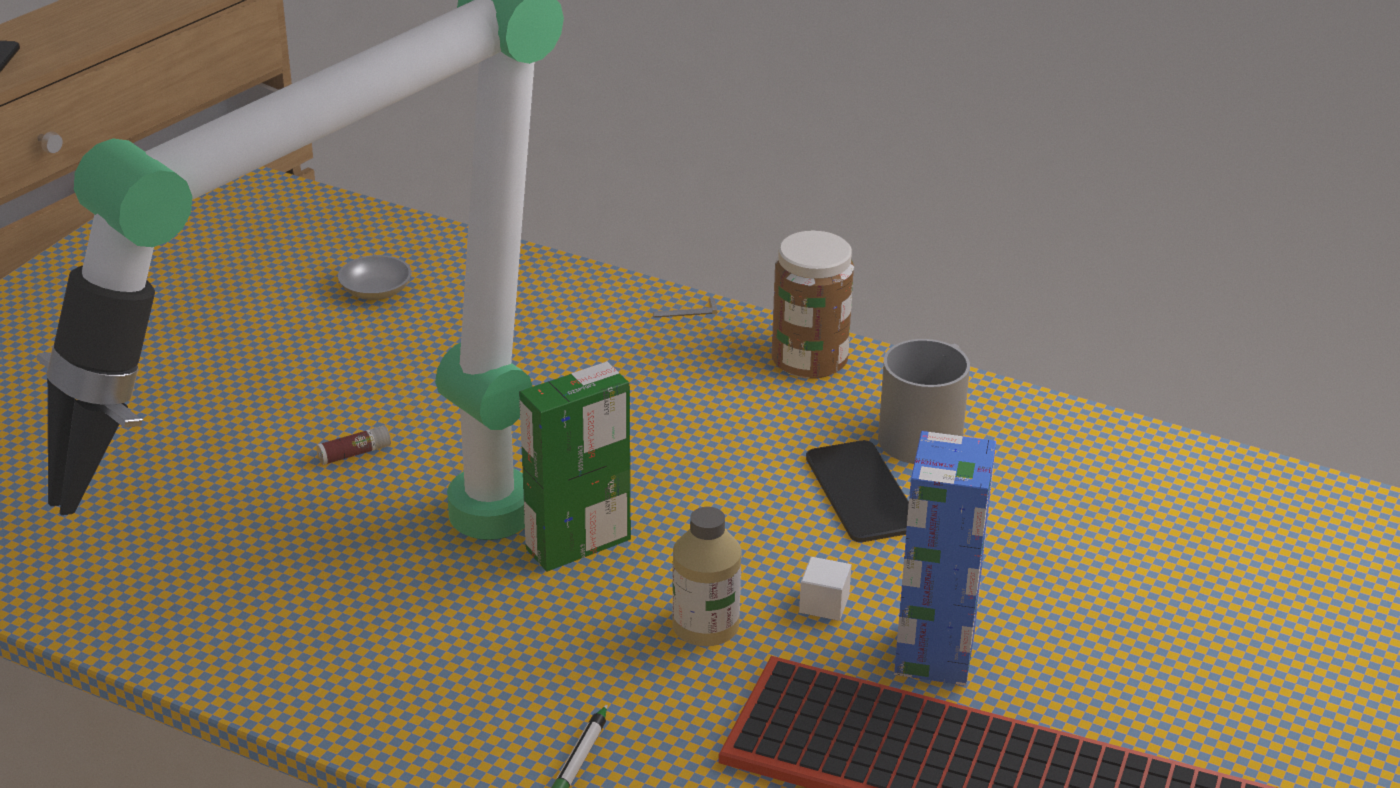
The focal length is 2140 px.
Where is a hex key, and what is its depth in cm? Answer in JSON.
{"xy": [688, 311], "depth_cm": 232.3}
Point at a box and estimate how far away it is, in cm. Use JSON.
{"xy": [576, 465], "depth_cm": 191.6}
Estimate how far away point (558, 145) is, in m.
4.006
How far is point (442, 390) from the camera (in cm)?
194.6
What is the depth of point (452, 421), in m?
2.157
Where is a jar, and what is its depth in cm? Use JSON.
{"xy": [812, 304], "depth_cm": 217.0}
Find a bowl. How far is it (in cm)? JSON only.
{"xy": [374, 276], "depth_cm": 237.6}
